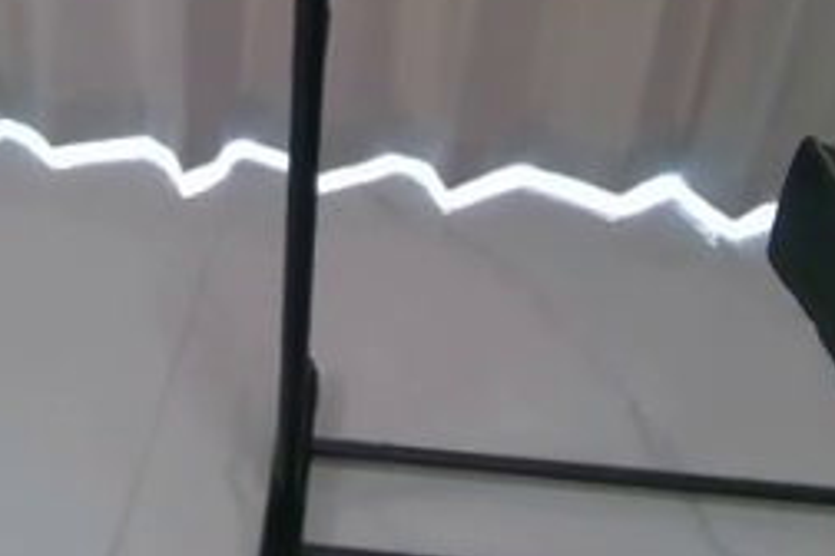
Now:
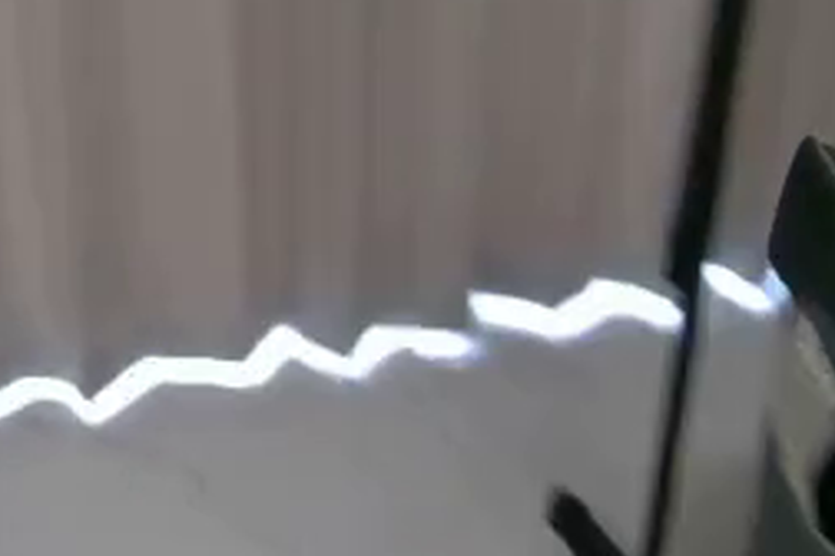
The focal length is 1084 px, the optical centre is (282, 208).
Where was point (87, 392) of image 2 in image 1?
[448, 181]
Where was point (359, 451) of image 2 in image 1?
[727, 319]
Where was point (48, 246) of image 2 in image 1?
[446, 23]
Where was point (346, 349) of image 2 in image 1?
[734, 213]
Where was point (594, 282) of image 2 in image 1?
out of view
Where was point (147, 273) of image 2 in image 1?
[542, 75]
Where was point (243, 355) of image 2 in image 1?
[621, 189]
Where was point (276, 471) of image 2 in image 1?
[630, 314]
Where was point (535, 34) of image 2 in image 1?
out of view
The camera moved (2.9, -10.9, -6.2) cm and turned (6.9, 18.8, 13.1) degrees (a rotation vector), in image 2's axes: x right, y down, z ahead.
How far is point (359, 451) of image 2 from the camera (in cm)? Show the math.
Match in image 1: (727, 319)
Lens distortion: small
Corrected for the turn = (727, 319) rotated by (-6.9, -18.8, -13.1) degrees = (381, 380)
Parallax in y = 380 - 451 = -71 px
Pixels from centre = 380 - 208 = 172 px
Depth = (focal length × move down - pixels from centre × move ahead) / parallax = (1084 × (-10.9) - 172 × (-6.2)) / (-71) = (-11815.6 - (-1066.4)) / (-71) = -10749.2 / (-71) = 151.4 cm
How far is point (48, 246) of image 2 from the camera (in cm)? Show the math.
Match in image 1: (446, 23)
Lens distortion: small
Corrected for the turn = (446, 23) rotated by (-6.9, -18.8, -13.1) degrees = (58, 163)
Parallax in y = 163 - 246 = -83 px
Pixels from centre = 163 - 208 = -45 px
Depth = (focal length × move down - pixels from centre × move ahead) / parallax = (1084 × (-10.9) - (-45) × (-6.2)) / (-83) = (-11815.6 - 279) / (-83) = -12094.6 / (-83) = 145.7 cm
